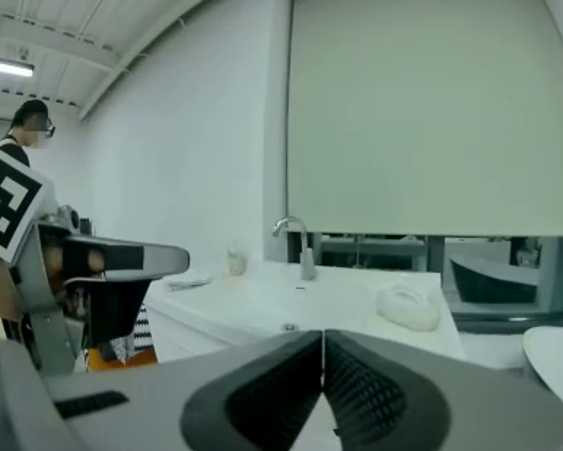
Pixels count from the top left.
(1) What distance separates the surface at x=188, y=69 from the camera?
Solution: 135 centimetres
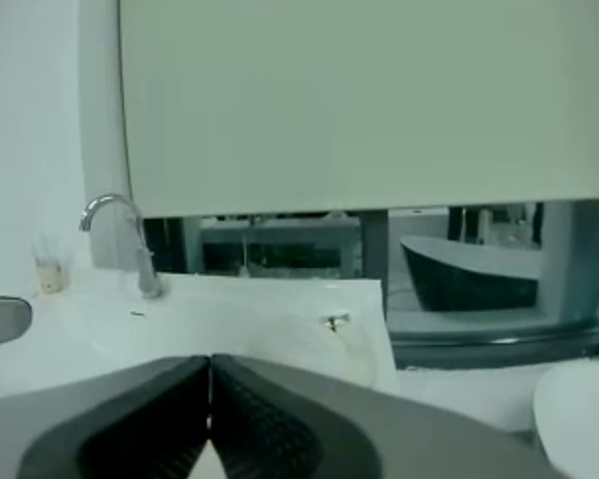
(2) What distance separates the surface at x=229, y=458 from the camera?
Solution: 10 centimetres
